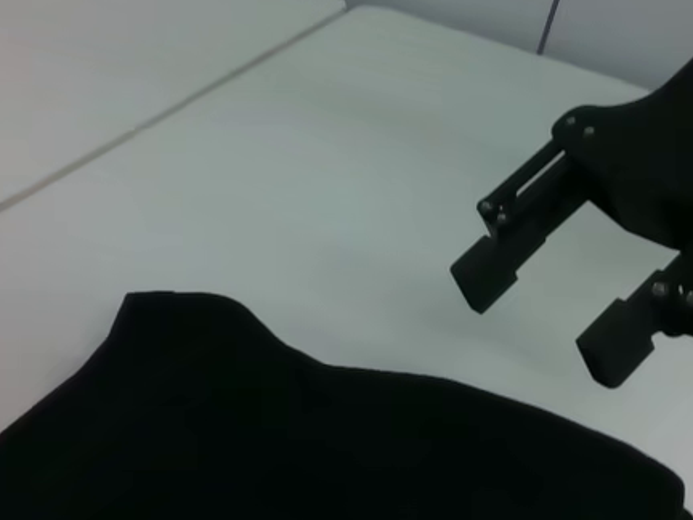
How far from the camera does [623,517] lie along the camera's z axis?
1.180 ft

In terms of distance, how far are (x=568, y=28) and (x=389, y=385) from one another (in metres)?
0.530

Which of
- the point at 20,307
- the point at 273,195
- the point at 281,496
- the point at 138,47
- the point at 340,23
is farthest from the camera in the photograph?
the point at 340,23

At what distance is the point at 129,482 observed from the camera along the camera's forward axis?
33.5 cm

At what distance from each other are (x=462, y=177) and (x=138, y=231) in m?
0.215

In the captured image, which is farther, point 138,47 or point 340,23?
point 340,23

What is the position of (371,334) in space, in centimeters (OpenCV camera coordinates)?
(1.1, 3.4, 44.5)

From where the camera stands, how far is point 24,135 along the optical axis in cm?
53.3

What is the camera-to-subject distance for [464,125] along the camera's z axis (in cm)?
66.8

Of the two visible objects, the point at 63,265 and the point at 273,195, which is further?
the point at 273,195

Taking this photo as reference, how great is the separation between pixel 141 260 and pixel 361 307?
105 millimetres

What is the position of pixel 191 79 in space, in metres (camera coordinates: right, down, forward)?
(-0.102, -0.119, 0.639)

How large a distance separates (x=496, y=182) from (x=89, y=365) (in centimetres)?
30.8

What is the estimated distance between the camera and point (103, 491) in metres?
0.329

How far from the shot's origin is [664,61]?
0.816 metres

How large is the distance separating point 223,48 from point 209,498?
43.2 centimetres

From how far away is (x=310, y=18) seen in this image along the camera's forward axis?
2.583 feet

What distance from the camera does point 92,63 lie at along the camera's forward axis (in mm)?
629

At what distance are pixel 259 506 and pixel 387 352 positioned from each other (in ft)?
0.391

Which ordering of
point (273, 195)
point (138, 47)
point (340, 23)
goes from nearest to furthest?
point (273, 195) < point (138, 47) < point (340, 23)

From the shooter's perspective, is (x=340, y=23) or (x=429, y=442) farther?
(x=340, y=23)

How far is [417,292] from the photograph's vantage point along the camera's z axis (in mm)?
482

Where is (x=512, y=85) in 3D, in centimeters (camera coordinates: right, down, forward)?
(12.8, -13.5, 75.4)
